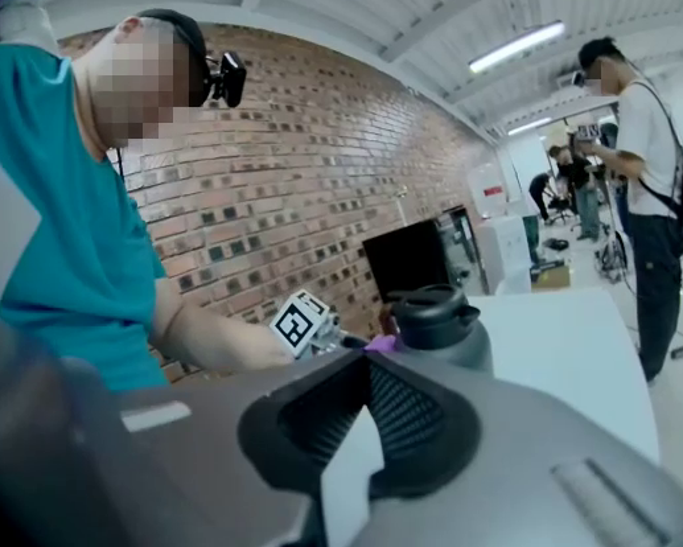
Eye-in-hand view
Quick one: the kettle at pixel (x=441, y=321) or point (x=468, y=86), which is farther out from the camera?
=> Point (x=468, y=86) is deeper.
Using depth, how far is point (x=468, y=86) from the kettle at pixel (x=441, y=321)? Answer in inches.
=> It comes to 151.7 in.
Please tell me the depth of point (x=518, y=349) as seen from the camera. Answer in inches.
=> The depth is 12.3 in.
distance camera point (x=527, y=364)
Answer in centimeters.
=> About 26.9 cm from the camera.
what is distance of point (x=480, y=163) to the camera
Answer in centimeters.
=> 261.0 cm, roughly.
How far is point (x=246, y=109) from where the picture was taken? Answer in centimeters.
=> Approximately 65.5 cm.
